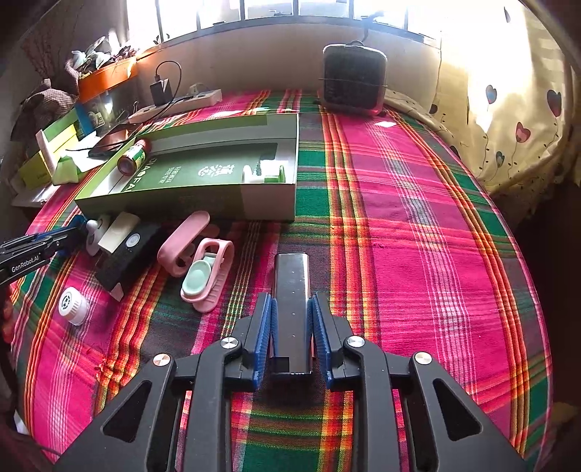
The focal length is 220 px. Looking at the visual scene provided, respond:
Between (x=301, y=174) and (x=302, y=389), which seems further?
(x=301, y=174)

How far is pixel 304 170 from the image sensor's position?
21.7cm

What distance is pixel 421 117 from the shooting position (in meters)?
0.354

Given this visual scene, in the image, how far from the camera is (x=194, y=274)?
117 mm

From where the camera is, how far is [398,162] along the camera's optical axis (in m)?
0.232

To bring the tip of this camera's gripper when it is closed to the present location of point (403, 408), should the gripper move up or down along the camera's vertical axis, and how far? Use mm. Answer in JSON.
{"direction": "down", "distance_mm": 21}

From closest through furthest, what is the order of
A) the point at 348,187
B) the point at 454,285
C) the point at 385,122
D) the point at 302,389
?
the point at 302,389 → the point at 454,285 → the point at 348,187 → the point at 385,122

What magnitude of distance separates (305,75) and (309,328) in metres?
0.585

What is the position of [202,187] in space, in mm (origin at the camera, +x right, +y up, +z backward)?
(-62, 40, -148)

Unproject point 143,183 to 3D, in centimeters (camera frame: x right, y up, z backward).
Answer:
(-17.0, 7.1, -21.5)

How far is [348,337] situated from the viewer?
0.255 ft

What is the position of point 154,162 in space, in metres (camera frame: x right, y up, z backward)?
(-0.182, 0.109, -0.247)

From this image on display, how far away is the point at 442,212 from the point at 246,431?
0.752 feet

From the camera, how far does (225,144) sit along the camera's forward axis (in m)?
0.256

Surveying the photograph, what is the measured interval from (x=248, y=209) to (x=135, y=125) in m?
0.459

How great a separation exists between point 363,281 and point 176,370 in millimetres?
116

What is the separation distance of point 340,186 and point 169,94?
1.722 ft

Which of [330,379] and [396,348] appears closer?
[330,379]

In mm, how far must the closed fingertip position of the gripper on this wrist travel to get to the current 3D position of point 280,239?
50

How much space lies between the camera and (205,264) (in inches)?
4.79

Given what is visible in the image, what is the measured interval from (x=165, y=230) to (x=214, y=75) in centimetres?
56.3

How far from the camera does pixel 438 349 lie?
0.336 feet

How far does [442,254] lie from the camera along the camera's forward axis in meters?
0.146

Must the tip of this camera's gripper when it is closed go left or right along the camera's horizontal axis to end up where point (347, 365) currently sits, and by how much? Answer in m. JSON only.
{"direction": "right", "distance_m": 0.019}

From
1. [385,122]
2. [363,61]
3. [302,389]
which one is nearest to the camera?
[302,389]

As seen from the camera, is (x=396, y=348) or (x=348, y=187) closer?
(x=396, y=348)

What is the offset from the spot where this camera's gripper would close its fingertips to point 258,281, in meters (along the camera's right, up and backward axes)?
(-0.021, 0.012, -0.010)
